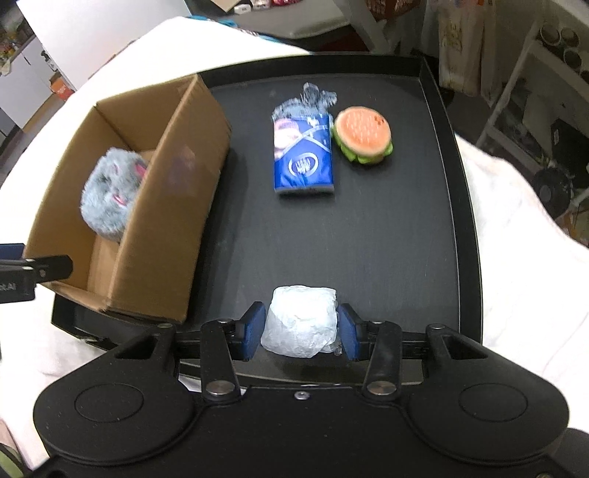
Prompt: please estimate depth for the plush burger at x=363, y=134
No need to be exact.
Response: 23cm

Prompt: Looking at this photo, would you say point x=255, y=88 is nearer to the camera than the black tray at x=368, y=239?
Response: No

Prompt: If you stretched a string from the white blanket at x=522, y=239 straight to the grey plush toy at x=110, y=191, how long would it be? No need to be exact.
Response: 38cm

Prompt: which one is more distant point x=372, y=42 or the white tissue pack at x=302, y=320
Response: Point x=372, y=42

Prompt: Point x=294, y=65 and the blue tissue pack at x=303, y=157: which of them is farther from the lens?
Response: Point x=294, y=65

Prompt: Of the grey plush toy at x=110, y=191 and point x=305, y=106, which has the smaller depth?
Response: The grey plush toy at x=110, y=191

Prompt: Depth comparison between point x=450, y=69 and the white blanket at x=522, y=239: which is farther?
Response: Point x=450, y=69

